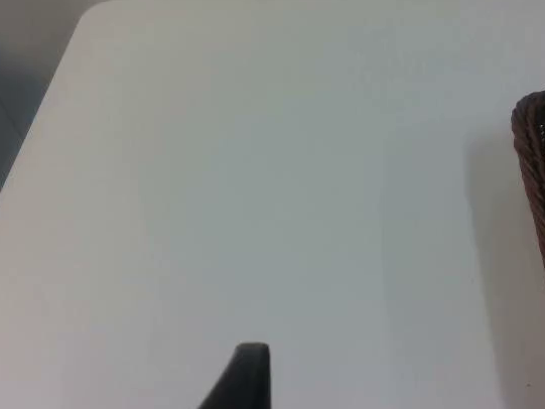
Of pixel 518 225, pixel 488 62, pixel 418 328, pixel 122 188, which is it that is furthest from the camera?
pixel 488 62

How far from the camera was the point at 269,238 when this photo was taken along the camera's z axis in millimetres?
505

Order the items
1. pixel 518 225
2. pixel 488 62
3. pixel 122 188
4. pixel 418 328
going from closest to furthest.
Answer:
pixel 418 328, pixel 518 225, pixel 122 188, pixel 488 62

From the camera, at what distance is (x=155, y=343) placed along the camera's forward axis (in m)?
0.451

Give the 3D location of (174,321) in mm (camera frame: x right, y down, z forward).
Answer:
(-73, 87, 461)

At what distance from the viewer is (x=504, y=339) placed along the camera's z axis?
427 mm

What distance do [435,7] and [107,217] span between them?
1.419ft

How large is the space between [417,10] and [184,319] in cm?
44.8

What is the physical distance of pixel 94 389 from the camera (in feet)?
1.417

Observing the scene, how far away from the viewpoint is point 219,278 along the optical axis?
48.4 centimetres

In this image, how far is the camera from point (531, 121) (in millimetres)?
474

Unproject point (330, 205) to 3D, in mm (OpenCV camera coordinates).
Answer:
(50, 0, 523)

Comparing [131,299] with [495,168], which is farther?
[495,168]

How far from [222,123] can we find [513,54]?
0.999 feet

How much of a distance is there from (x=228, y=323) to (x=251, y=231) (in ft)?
0.289

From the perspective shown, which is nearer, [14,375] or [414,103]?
[14,375]

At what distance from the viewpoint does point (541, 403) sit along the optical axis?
396 millimetres

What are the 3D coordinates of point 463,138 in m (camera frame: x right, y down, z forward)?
(0.174, -0.060, 0.560)

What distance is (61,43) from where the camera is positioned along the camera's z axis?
826 millimetres

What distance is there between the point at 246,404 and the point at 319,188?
0.421m

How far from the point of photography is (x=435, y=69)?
628 mm

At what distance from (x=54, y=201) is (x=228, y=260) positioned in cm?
17.3

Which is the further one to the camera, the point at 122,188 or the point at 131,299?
the point at 122,188
